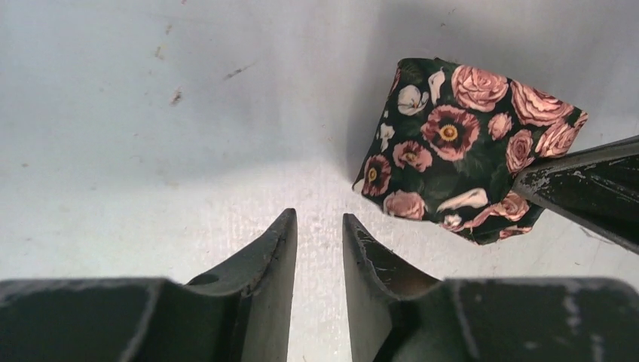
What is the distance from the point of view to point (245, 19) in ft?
0.506

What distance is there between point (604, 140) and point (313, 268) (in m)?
0.238

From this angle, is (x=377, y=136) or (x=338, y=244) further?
(x=338, y=244)

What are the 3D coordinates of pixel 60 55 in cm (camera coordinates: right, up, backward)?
(-11.3, 5.5, -13.9)

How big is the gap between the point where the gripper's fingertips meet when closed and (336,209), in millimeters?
50

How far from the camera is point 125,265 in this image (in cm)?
17.3

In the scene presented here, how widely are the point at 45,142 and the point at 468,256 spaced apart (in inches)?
10.39

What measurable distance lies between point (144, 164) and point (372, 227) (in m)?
0.136

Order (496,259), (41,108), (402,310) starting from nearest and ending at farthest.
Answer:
(402,310) → (41,108) → (496,259)

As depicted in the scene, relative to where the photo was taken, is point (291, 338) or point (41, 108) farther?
point (291, 338)

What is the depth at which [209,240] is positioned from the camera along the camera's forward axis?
0.182m

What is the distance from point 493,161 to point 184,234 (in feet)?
0.531

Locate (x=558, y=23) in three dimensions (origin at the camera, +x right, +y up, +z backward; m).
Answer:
(0.149, 0.099, -0.201)

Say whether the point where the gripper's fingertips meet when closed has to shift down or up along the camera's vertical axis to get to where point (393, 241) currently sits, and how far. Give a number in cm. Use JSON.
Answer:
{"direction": "down", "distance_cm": 2.2}

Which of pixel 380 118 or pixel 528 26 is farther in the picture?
pixel 528 26

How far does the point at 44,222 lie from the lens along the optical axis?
0.157 meters

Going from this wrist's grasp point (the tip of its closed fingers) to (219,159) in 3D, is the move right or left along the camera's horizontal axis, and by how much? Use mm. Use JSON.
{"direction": "left", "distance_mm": 51}

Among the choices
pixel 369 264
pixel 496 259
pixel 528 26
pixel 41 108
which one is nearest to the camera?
pixel 369 264

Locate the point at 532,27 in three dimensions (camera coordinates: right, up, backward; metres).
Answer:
(0.129, 0.095, -0.197)

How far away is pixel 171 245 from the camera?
0.177 meters

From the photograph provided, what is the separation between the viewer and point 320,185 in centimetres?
19.0

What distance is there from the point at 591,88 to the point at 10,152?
0.342 m

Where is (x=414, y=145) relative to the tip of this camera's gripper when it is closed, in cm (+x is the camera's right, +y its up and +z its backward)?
(4.6, 3.5, -0.2)

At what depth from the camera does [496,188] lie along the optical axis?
0.153 m

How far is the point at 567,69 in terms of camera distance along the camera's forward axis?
8.40 inches

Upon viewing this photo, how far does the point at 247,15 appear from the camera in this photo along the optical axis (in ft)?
0.505

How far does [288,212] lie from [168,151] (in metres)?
0.071
